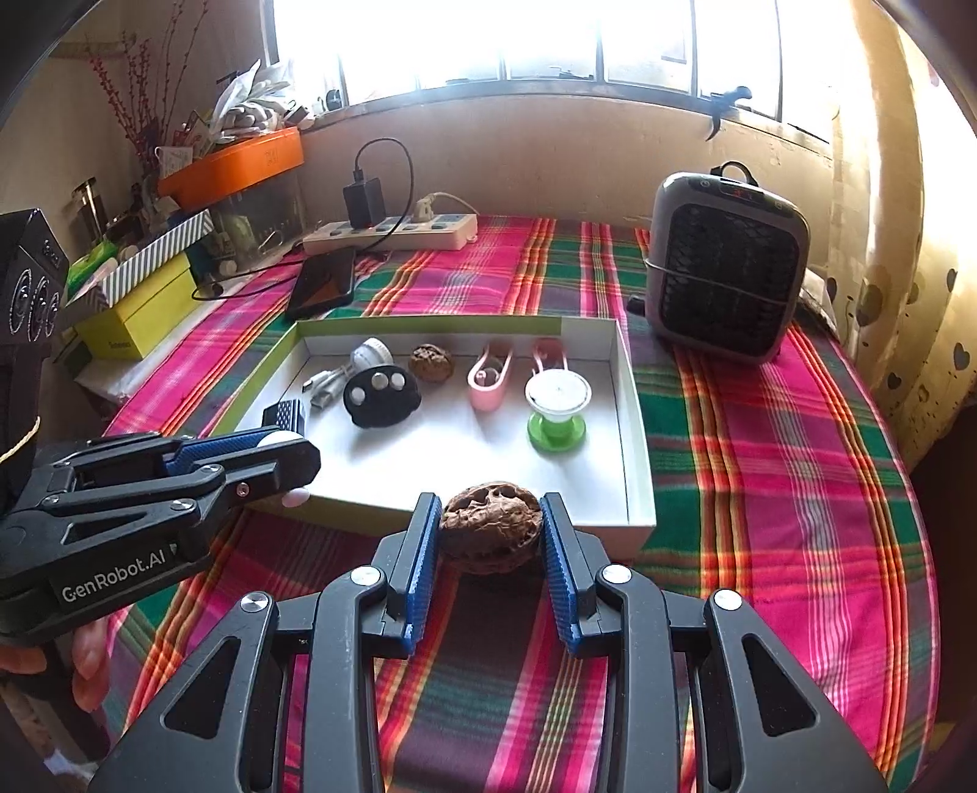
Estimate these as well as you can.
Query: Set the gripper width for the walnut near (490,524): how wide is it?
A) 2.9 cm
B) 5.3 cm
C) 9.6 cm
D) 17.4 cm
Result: A)
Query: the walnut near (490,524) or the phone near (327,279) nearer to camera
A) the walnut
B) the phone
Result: A)
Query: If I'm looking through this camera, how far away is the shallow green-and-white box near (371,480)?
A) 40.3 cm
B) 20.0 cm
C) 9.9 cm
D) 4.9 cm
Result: B)
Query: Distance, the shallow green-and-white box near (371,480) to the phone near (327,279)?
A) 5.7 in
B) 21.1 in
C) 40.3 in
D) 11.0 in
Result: D)
